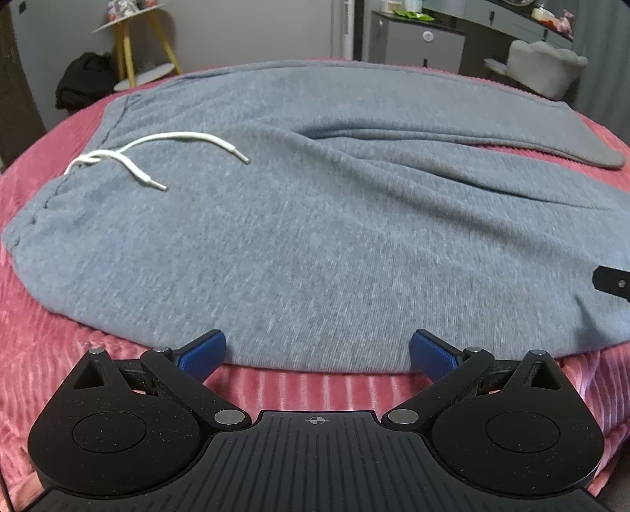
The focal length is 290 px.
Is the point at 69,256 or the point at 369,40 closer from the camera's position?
the point at 69,256

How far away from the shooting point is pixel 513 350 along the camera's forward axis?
0.160 metres

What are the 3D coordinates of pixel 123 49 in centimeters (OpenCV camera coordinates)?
(-114.4, -122.9, 104.7)

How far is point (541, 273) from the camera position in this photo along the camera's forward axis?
0.207 m

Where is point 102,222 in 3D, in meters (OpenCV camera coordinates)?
(-0.208, -0.039, 0.220)

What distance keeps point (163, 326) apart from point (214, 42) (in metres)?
1.876

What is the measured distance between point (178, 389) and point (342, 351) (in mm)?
113

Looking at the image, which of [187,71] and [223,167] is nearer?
[223,167]

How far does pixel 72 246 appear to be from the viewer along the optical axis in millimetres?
198

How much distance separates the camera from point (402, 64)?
3.802 feet

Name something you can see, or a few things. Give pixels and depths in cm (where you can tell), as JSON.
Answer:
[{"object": "white drawstring", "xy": [160, 136], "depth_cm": 27.6}, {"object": "pink ribbed bedspread", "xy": [51, 354]}]

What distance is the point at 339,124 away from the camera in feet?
0.968

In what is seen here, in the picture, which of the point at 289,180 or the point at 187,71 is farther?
the point at 187,71

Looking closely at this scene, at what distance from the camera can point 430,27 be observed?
98.8 centimetres

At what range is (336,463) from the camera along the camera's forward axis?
5.0cm

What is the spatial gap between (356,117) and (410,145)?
0.221 feet

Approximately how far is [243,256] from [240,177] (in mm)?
91

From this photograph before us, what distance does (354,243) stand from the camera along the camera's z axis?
216mm
